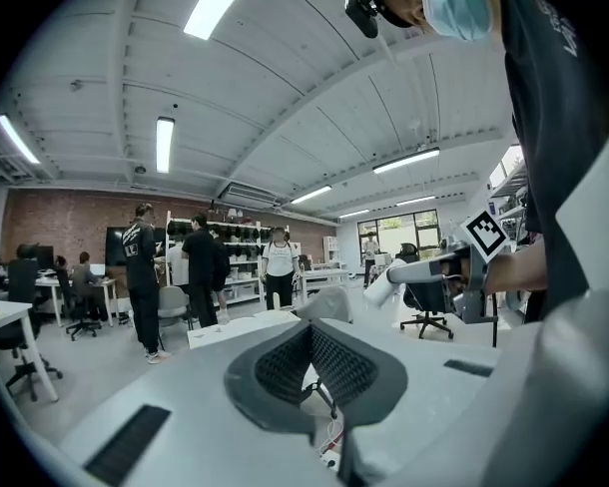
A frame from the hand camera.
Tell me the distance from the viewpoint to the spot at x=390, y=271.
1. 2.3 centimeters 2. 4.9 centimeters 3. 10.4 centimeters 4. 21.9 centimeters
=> 4
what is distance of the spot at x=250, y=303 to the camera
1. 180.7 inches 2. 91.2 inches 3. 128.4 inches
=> 3
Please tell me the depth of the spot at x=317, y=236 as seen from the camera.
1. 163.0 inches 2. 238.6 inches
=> 2
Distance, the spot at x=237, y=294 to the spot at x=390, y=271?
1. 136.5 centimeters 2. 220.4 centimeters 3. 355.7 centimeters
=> 3
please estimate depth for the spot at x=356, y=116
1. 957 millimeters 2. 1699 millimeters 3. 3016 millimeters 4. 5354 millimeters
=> 2
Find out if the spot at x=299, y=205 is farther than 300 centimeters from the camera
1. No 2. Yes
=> 2
